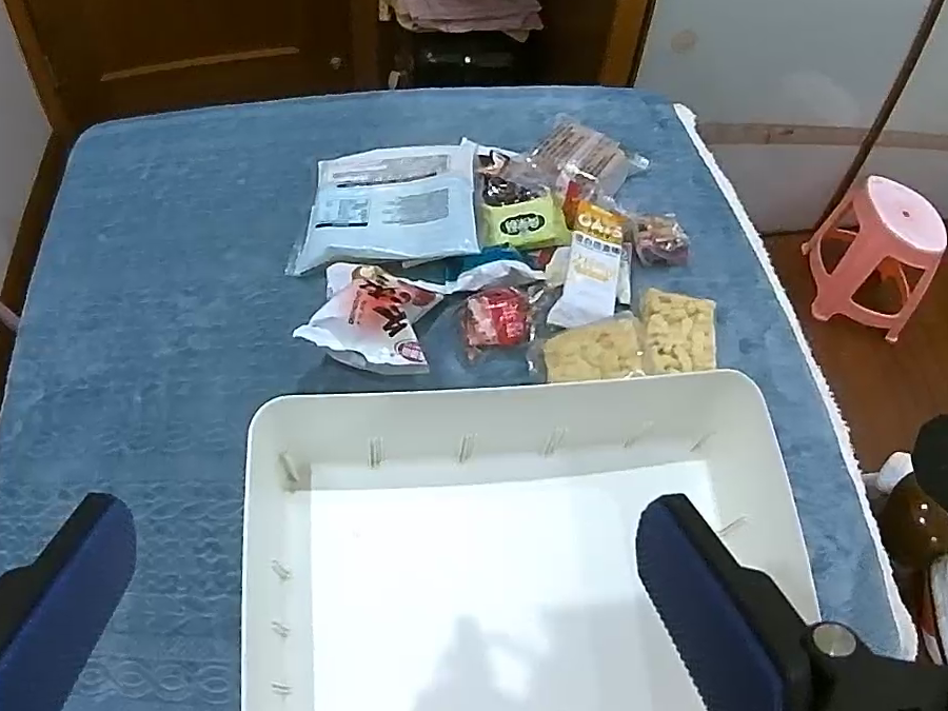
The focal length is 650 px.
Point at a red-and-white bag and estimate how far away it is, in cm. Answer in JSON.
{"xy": [368, 326], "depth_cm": 43.1}
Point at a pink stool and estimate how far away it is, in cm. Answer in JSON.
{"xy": [872, 263], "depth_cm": 112.2}
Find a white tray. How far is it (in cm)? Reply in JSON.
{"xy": [268, 557], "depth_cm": 35.0}
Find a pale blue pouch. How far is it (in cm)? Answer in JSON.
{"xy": [388, 214], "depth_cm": 51.1}
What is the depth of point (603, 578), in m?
0.375
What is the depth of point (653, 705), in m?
0.324
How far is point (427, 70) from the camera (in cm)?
120.6
